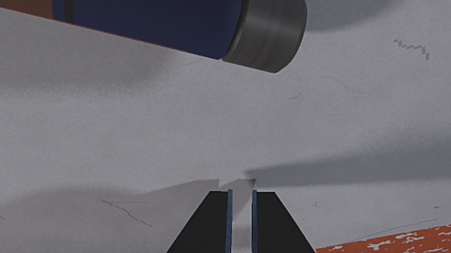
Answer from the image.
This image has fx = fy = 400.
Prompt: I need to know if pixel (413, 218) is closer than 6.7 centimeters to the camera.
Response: no

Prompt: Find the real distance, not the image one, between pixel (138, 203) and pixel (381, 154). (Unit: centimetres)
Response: 6.8

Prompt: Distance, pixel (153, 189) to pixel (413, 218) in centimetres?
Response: 8.6

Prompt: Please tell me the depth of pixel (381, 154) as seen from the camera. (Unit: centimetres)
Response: 10.0

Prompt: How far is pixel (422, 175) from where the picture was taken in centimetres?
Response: 10.9

